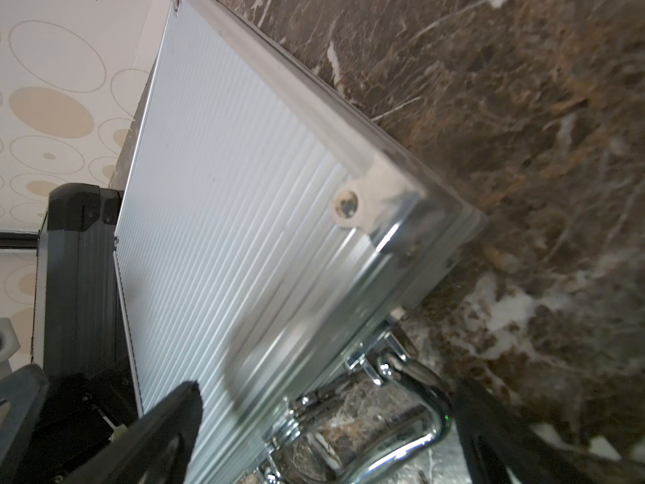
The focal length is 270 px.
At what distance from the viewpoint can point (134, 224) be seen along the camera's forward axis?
0.21 meters

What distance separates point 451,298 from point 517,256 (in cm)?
2.8

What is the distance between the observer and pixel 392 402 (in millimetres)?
125

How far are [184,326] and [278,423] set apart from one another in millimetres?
68

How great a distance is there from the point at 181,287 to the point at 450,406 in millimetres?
136

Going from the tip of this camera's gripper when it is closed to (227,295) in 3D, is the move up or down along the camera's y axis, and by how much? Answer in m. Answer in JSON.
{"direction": "up", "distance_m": 0.030}

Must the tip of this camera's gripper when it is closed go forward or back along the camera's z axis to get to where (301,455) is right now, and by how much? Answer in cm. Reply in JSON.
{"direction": "forward", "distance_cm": 6.7}

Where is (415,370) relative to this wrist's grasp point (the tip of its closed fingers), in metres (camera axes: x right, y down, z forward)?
(0.037, 0.000, 0.017)

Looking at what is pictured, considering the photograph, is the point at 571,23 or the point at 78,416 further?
the point at 78,416

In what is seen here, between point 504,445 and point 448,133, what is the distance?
10.1 centimetres

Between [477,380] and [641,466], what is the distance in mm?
42

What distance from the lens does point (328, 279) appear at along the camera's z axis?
77mm

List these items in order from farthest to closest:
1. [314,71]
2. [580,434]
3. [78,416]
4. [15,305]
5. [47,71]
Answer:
1. [15,305]
2. [47,71]
3. [78,416]
4. [314,71]
5. [580,434]

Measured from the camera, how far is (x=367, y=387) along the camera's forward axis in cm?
13.4

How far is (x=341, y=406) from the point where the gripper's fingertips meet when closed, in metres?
0.06

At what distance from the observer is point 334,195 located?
74mm

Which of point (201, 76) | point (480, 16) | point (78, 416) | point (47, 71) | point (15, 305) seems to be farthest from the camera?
point (15, 305)

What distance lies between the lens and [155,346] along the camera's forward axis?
0.16 meters

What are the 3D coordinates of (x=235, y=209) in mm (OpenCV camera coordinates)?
(-35, -12, 109)

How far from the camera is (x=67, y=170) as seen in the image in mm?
590

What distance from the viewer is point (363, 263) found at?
0.227ft

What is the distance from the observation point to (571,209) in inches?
3.36

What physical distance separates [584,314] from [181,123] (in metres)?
0.20

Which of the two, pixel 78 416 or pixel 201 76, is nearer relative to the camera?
pixel 201 76

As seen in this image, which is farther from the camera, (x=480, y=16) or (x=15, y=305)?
(x=15, y=305)

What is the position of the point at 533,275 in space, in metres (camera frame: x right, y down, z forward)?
(0.072, 0.011, 0.091)

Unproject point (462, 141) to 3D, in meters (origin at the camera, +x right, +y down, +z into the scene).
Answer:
(0.057, -0.038, 0.109)
